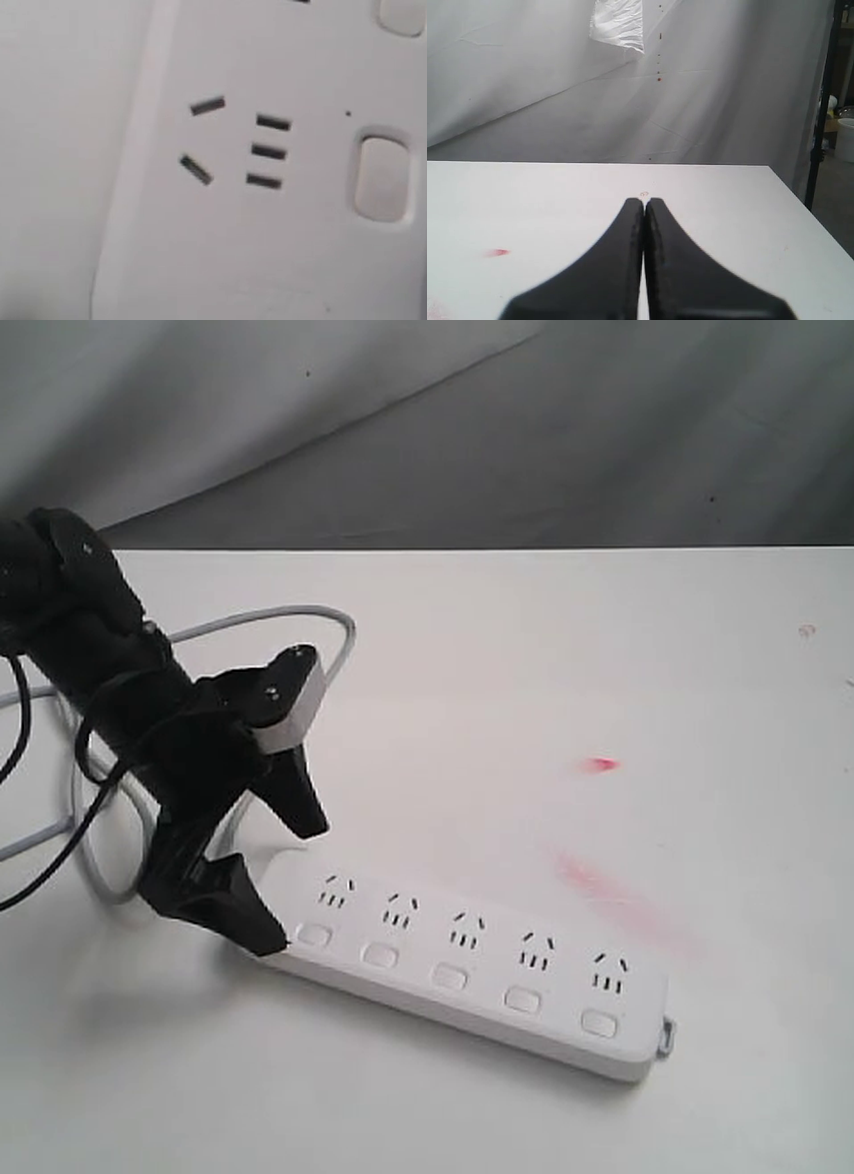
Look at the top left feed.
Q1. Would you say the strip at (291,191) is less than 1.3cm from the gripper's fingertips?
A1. Nope

